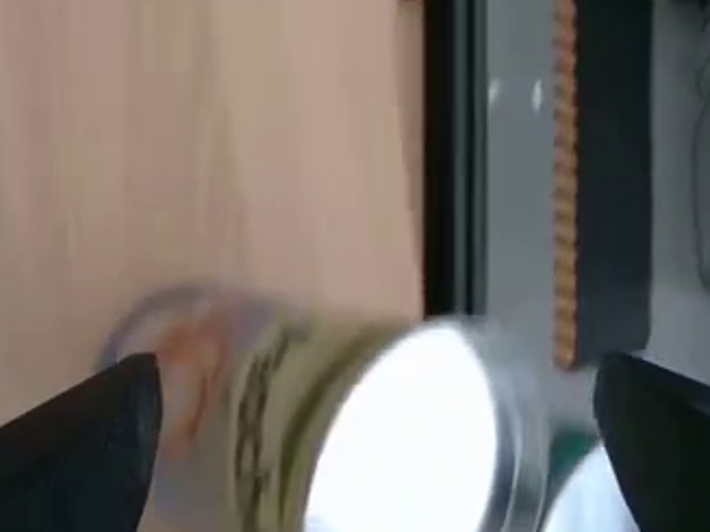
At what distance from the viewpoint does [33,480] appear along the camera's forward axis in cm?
6.7

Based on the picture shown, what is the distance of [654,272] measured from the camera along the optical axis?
2221mm

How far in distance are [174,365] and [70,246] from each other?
44 mm

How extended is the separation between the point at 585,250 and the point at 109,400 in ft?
6.499

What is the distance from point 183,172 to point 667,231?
90.61 inches

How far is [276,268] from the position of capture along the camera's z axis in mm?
235

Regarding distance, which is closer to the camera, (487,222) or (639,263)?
(487,222)

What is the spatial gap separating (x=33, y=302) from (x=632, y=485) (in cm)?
15.1

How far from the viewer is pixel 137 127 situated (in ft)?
0.654

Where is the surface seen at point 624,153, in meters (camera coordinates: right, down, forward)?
(0.772, -0.325, 2.059)

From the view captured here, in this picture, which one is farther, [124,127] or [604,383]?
[124,127]

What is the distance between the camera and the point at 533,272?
181.4 centimetres

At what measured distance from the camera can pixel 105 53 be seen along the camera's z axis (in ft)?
0.630

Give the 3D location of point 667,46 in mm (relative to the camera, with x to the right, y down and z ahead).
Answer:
(954, -671, 2188)

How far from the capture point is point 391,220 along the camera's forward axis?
27.0cm

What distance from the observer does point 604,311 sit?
204.0 centimetres

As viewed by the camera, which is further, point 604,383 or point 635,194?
point 635,194

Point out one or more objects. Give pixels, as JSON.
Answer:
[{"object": "bright-topped can", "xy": [391, 494]}]
